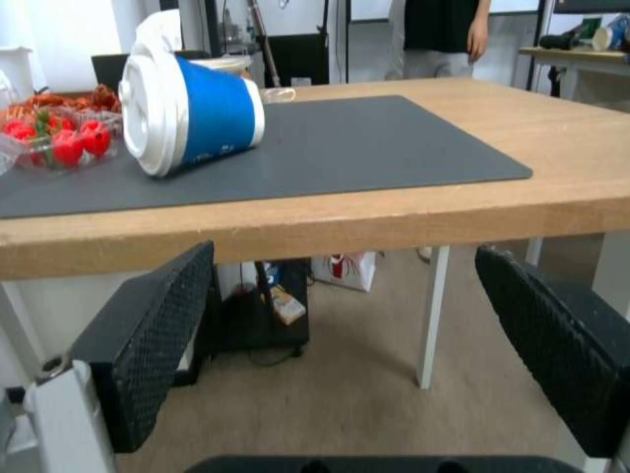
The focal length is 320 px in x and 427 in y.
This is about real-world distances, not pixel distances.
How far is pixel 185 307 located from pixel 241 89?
0.848ft

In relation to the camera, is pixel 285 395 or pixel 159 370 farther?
pixel 285 395

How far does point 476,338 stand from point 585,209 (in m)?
1.11

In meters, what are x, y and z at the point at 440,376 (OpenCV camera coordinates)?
(0.423, 0.351, 1.068)

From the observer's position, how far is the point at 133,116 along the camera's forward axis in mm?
269

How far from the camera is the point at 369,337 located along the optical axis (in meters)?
1.23

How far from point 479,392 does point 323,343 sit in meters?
0.54

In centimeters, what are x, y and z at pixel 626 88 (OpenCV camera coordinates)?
(113.2, -40.6, 114.1)

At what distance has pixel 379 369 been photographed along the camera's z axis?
110.1 cm

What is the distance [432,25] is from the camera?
4.868ft

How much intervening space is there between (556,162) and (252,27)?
2556 millimetres

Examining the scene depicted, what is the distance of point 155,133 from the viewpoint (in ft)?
0.81

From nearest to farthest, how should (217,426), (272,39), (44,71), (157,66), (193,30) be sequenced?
1. (157,66)
2. (44,71)
3. (217,426)
4. (193,30)
5. (272,39)

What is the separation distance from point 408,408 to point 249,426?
1.609ft

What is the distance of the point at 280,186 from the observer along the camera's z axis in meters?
0.24

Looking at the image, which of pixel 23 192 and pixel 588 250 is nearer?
pixel 23 192

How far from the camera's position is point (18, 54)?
50.4cm

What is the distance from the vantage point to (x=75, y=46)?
0.70 metres

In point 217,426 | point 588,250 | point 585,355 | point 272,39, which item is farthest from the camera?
point 272,39

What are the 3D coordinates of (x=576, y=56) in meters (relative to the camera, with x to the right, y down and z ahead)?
(0.898, -0.465, 1.075)

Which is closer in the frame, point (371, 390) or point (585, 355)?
point (585, 355)

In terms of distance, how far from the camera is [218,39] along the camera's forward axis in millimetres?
1307

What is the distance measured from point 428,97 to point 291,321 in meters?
0.81
